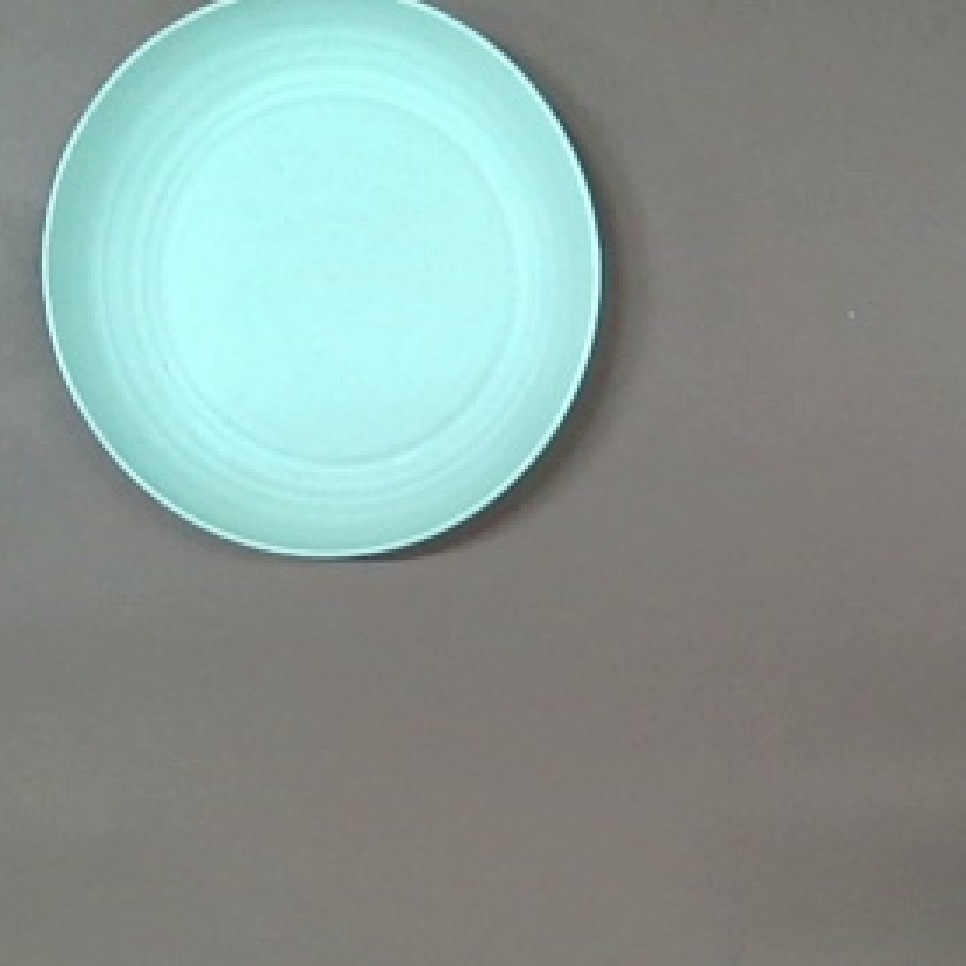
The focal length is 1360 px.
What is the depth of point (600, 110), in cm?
55.1
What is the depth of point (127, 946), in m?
0.60
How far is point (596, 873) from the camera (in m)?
0.58
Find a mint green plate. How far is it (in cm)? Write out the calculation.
Position in the image: (323, 271)
Edge pixels: (43, 269), (596, 269)
Span in pixels = 596 - 43 = 553 px
Real span: about 22.3 cm
Distance = focal length * real span / span in pixels = 1360 * 22.3 / 553 = 54.8 cm
